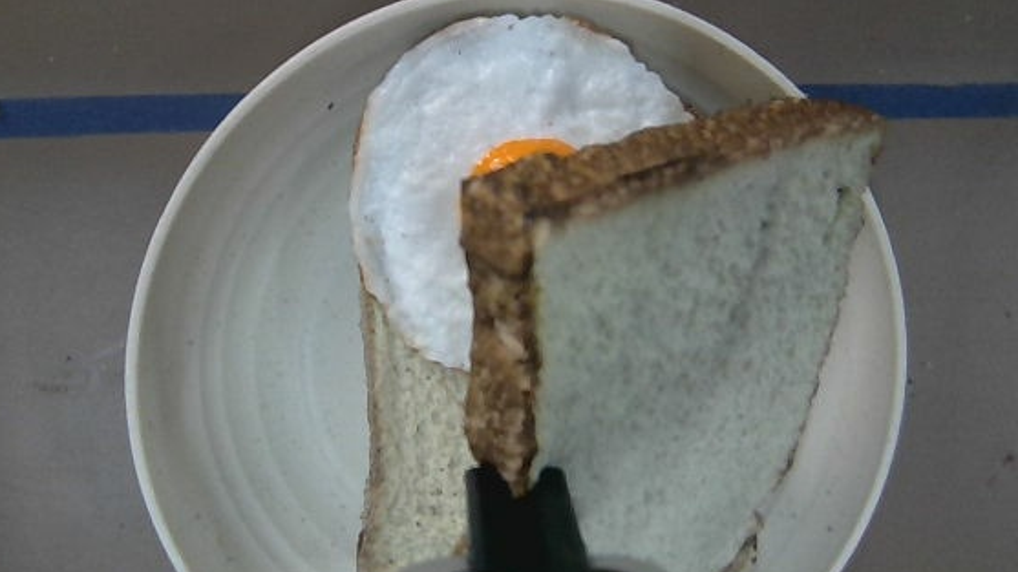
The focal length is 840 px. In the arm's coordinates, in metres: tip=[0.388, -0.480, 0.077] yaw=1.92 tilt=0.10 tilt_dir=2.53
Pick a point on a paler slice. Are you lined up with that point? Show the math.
Paler slice: pixel (402, 492)
Spot straight below the gripper: (480, 433)
Gap right in the picture ≈ -0.020 m
Gap up in the picture ≈ -0.015 m
Picture right, in the arm's axes = (cos(yaw), sin(yaw)) = (cos(1.92), sin(1.92)) = (-0.342, 0.940)
Picture up, in the arm's axes = (-sin(yaw), cos(yaw)) = (-0.940, -0.342)
Move = gap right × picture right + gap up × picture up = -0.020 × (-0.342, 0.940) + (-0.015) × (-0.940, -0.342) = (0.021, -0.014) m
Target = tip + move = (0.388, -0.480) + (0.021, -0.014) = (0.409, -0.494) m
Length of the move = √(0.021² + (-0.014)²) = 0.025 m
Lined up (within 0.02 m)? 0.025 ≥ 0.02, so no
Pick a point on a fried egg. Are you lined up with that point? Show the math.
Fried egg: pixel (485, 123)
Spot straight below the gripper: (480, 433)
Gap right in the picture ≈ 0.000 m
Gap up in the picture ≈ 0.080 m
Picture right, in the arm's axes = (cos(yaw), sin(yaw)) = (cos(1.92), sin(1.92)) = (-0.342, 0.940)
Picture up, in the arm's axes = (-sin(yaw), cos(yaw)) = (-0.940, -0.342)
Move = gap right × picture right + gap up × picture up = 0.000 × (-0.342, 0.940) + 0.080 × (-0.940, -0.342) = (-0.075, -0.027) m
Target = tip + move = (0.388, -0.480) + (-0.075, -0.027) = (0.313, -0.507) m
Length of the move = √((-0.075)² + (-0.027)²) = 0.080 m
Lined up (within 0.02 m)? 0.080 ≥ 0.02, so no
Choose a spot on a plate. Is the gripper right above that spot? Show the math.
Plate: pixel (212, 382)
Spot straight below the gripper: (480, 433)
Gap right in the picture ≈ -0.069 m
Gap up in the picture ≈ 0.015 m
Picture right, in the arm's axes = (cos(yaw), sin(yaw)) = (cos(1.92), sin(1.92)) = (-0.342, 0.940)
Picture up, in the arm's axes = (-sin(yaw), cos(yaw)) = (-0.940, -0.342)
Move = gap right × picture right + gap up × picture up = -0.069 × (-0.342, 0.940) + 0.015 × (-0.940, -0.342) = (0.009, -0.070) m
Target = tip + move = (0.388, -0.480) + (0.009, -0.070) = (0.397, -0.550) m
Length of the move = √(0.009² + (-0.070)²) = 0.071 m
Lined up (within 0.02 m)? 0.071 ≥ 0.02, so no
